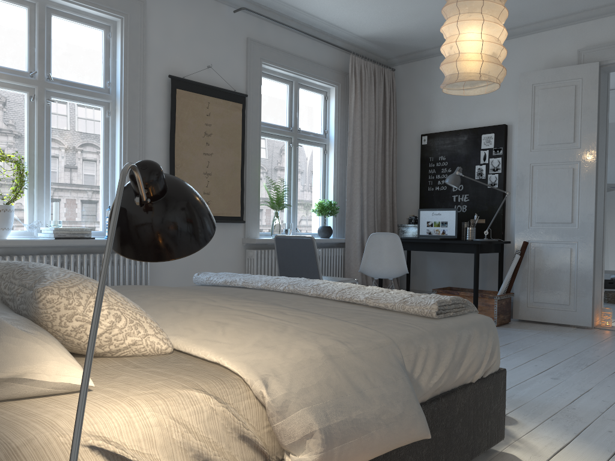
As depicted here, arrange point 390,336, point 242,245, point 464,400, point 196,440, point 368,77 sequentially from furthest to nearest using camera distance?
point 368,77 → point 242,245 → point 464,400 → point 390,336 → point 196,440

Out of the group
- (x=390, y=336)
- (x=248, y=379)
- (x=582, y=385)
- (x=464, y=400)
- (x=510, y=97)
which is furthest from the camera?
(x=510, y=97)

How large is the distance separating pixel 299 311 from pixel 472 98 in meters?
4.53

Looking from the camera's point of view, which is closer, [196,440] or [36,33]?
[196,440]

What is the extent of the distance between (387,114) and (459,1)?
10.7 feet

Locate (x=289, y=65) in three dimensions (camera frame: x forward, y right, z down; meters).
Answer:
(5.09, -0.18, -1.68)

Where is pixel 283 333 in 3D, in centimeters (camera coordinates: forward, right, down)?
(143, -6, 25)

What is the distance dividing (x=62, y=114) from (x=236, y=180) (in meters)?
1.48

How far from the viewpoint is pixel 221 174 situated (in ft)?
14.8

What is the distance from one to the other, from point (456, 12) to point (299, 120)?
286cm

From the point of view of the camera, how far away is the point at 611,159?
719 centimetres

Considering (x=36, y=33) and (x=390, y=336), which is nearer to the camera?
(x=390, y=336)

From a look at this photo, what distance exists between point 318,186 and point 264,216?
831mm

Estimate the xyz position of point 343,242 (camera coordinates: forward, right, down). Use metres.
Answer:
(5.50, 0.37, 0.02)

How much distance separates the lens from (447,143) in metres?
5.66

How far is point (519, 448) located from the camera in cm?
208

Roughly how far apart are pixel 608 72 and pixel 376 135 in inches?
87.7

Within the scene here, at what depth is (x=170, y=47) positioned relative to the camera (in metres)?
4.17

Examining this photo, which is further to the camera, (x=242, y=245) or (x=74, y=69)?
(x=242, y=245)

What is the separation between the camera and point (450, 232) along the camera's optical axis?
528 cm

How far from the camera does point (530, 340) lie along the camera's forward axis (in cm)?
417

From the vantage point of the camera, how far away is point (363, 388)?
1326mm

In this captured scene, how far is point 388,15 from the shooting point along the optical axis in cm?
489
